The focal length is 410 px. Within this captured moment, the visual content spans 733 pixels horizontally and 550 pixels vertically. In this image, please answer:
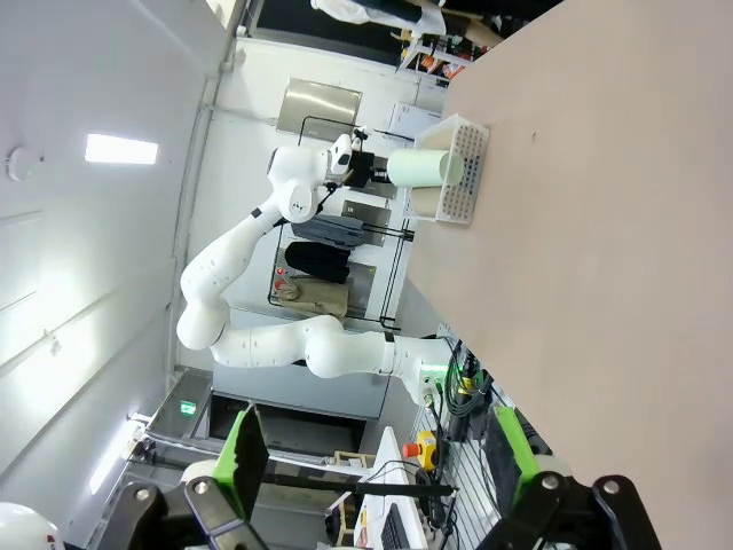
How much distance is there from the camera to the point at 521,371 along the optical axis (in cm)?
50.7

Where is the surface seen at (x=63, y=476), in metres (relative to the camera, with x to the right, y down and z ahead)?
(-1.966, 1.198, 1.972)

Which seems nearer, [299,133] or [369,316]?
[299,133]

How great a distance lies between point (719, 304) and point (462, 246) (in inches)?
23.11

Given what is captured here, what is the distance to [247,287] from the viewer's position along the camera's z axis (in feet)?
13.462

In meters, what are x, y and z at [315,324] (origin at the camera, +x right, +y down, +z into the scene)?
(-0.133, 0.087, 1.038)

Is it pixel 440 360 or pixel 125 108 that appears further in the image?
pixel 125 108

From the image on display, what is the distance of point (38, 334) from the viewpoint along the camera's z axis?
1679mm

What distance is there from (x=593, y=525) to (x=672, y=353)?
0.272 metres

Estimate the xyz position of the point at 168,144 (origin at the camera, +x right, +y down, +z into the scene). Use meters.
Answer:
(-1.643, -1.197, 3.019)

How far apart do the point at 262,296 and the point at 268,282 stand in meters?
0.157

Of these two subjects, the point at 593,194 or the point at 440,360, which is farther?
the point at 440,360

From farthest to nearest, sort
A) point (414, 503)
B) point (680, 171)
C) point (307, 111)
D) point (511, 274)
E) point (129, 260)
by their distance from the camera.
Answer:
point (307, 111)
point (129, 260)
point (414, 503)
point (511, 274)
point (680, 171)

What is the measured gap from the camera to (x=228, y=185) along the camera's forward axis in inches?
152.37

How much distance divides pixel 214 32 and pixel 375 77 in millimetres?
1614

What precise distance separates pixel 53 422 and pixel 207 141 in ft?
9.670

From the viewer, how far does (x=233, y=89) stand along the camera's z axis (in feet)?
11.984

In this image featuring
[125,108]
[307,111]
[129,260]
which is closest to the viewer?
[125,108]

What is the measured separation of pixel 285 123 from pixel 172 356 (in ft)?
8.953

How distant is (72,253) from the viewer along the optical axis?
1.943 metres

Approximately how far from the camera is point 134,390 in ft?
10.435

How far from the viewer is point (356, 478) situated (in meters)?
1.089

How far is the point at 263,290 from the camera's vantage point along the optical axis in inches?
162.18
